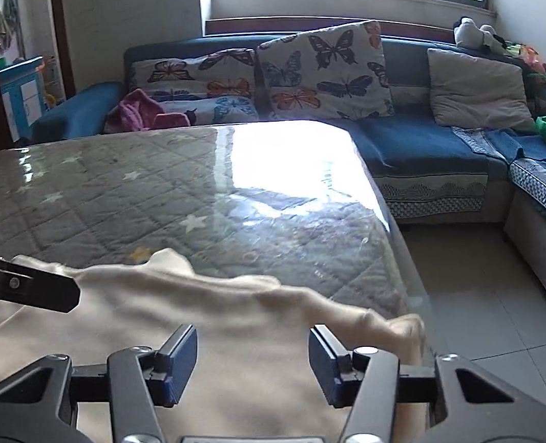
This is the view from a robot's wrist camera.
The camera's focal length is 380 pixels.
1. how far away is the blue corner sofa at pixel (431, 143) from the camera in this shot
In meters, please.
Depth: 1.446m.
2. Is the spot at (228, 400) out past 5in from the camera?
Yep
